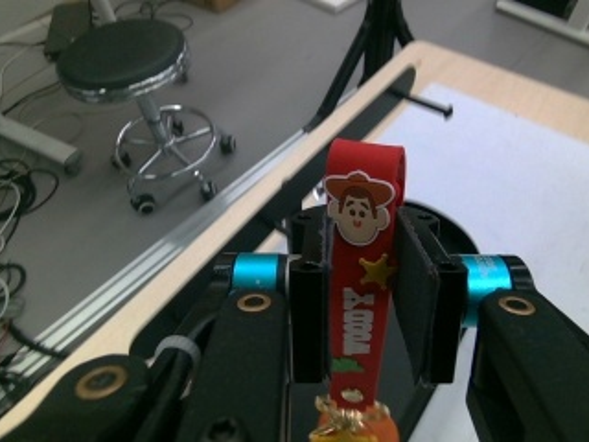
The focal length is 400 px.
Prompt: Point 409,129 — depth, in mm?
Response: ~536 mm

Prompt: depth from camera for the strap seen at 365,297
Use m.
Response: ~0.100 m

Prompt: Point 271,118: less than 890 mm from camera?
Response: no

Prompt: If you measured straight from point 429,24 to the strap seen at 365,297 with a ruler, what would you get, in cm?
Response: ~210.9 cm

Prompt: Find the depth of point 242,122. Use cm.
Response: ~152.8 cm

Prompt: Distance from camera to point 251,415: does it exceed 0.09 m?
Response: no

